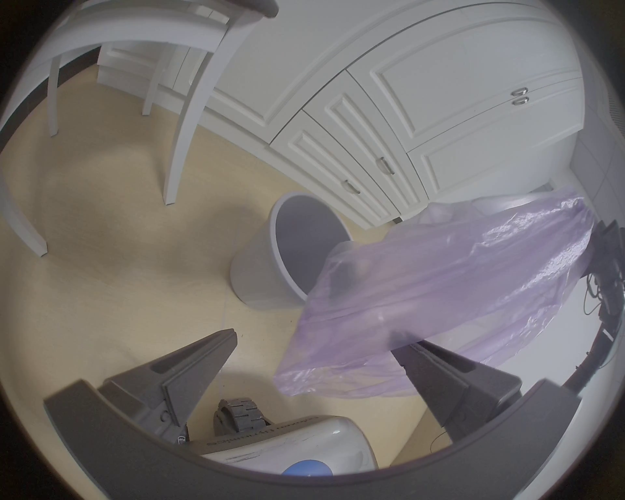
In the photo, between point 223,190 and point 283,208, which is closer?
point 283,208

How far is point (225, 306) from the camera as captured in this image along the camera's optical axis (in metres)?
0.36

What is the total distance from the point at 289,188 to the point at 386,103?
484 mm

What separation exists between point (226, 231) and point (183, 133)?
10.57 inches

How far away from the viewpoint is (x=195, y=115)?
0.567ft

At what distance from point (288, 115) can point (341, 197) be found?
1.500ft

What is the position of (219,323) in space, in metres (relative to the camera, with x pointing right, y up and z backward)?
(-0.210, -0.162, -0.333)

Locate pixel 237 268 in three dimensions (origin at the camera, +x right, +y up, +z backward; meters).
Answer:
(-0.162, -0.037, -0.344)

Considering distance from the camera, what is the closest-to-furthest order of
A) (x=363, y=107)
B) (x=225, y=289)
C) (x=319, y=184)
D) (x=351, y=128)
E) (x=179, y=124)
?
(x=179, y=124) → (x=225, y=289) → (x=363, y=107) → (x=351, y=128) → (x=319, y=184)

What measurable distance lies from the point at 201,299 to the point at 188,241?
13.9 cm

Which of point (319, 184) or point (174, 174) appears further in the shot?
point (319, 184)

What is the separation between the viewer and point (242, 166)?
1.764 ft

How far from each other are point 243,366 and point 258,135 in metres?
0.70

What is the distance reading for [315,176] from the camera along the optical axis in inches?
27.36

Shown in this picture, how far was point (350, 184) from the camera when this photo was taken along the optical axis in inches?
28.91

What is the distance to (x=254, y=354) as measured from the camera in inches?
14.16

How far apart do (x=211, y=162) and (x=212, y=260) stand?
0.32 meters

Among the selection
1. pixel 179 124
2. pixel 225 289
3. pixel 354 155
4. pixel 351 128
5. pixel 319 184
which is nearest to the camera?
pixel 179 124

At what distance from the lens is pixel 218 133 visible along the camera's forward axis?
49.0 cm

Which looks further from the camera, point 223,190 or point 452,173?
point 452,173

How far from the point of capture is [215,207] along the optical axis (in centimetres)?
41.9

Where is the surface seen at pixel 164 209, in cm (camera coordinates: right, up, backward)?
(-35.1, 10.0, -31.5)

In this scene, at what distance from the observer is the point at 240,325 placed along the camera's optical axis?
0.37m
